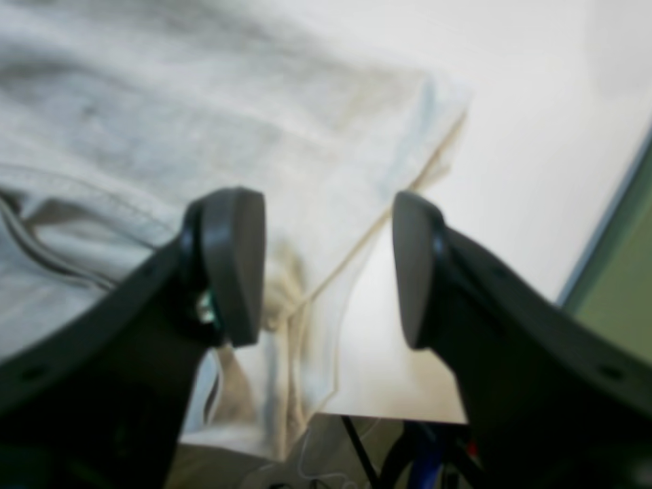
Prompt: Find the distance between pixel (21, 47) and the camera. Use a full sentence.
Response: The camera sees pixel (21, 47) at a depth of 11.9cm.

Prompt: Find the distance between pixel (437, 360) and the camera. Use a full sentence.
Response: The camera sees pixel (437, 360) at a depth of 22.7cm.

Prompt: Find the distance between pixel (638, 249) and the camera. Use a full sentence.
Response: The camera sees pixel (638, 249) at a depth of 25.2cm.

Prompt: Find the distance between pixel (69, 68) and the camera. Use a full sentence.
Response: The camera sees pixel (69, 68) at a depth of 12.5cm.

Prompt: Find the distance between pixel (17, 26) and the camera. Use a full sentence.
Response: The camera sees pixel (17, 26) at a depth of 11.6cm.

